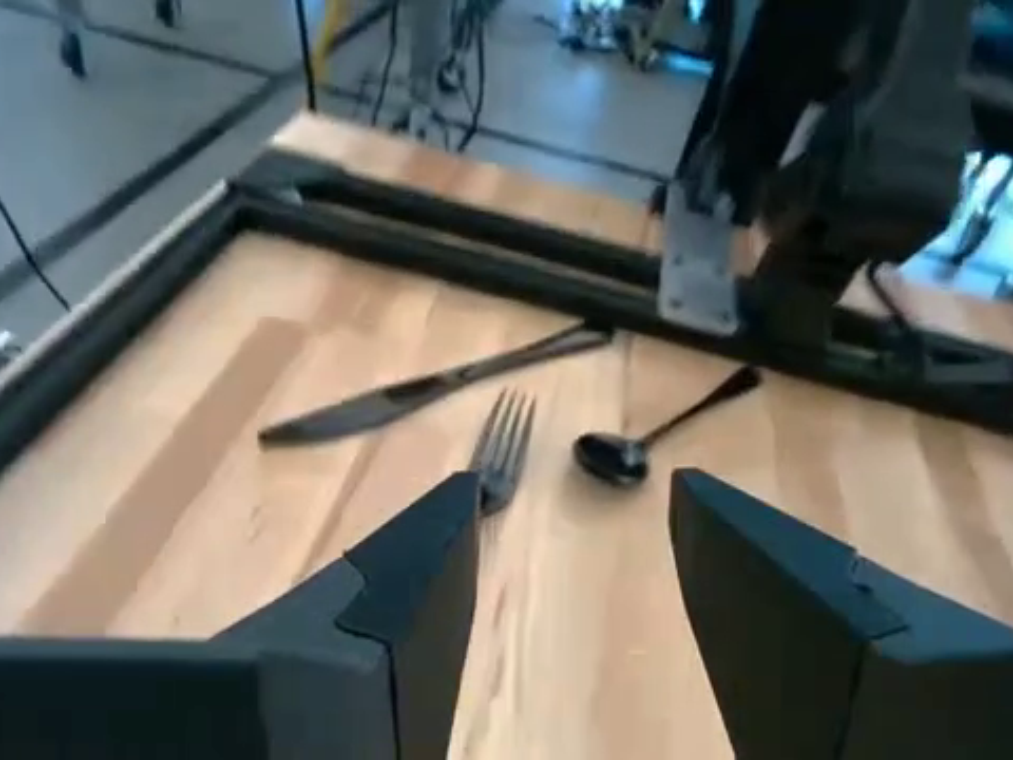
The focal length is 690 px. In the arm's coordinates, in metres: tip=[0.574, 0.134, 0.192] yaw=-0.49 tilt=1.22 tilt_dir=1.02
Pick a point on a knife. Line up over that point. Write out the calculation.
Knife: at (431, 385)
Spot straight below the gripper: below the picture
Offset right in the picture ≈ -0.030 m
Offset up in the picture ≈ 0.220 m
Picture right, in the arm's axes = (cos(yaw), sin(yaw)) = (cos(-0.49), sin(-0.49)) = (0.882, -0.471)
Picture up, in the arm's axes = (-sin(yaw), cos(yaw)) = (0.471, 0.882)
Move = offset right · picture right + offset up · picture up = -0.030 · (0.882, -0.471) + 0.220 · (0.471, 0.882) = (0.077, 0.208) m
Target = tip + move = (0.574, 0.134) + (0.077, 0.208) = (0.651, 0.342) m
Distance to move = √(0.077² + 0.208²) = 0.222 m
Lined up before moving (within 0.02 m)? 0.222 ≥ 0.02, so no
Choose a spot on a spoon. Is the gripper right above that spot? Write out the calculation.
Spoon: at (663, 425)
Spot straight below the gripper: below the picture
Offset right in the picture ≈ 0.104 m
Offset up in the picture ≈ 0.215 m
Picture right, in the arm's axes = (cos(yaw), sin(yaw)) = (cos(-0.49), sin(-0.49)) = (0.882, -0.471)
Picture up, in the arm's axes = (-sin(yaw), cos(yaw)) = (0.471, 0.882)
Move = offset right · picture right + offset up · picture up = 0.104 · (0.882, -0.471) + 0.215 · (0.471, 0.882) = (0.193, 0.141) m
Target = tip + move = (0.574, 0.134) + (0.193, 0.141) = (0.767, 0.275) m
Distance to move = √(0.193² + 0.141²) = 0.239 m
Lined up (within 0.02 m)? 0.239 ≥ 0.02, so no
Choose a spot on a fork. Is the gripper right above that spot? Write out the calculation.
Fork: at (505, 448)
Spot straight below the gripper: below the picture
Offset right in the picture ≈ 0.013 m
Offset up in the picture ≈ 0.180 m
Picture right, in the arm's axes = (cos(yaw), sin(yaw)) = (cos(-0.49), sin(-0.49)) = (0.882, -0.471)
Picture up, in the arm's axes = (-sin(yaw), cos(yaw)) = (0.471, 0.882)
Move = offset right · picture right + offset up · picture up = 0.013 · (0.882, -0.471) + 0.180 · (0.471, 0.882) = (0.096, 0.153) m
Target = tip + move = (0.574, 0.134) + (0.096, 0.153) = (0.670, 0.287) m
Distance to move = √(0.096² + 0.153²) = 0.181 m
Lined up (within 0.02 m)? 0.181 ≥ 0.02, so no
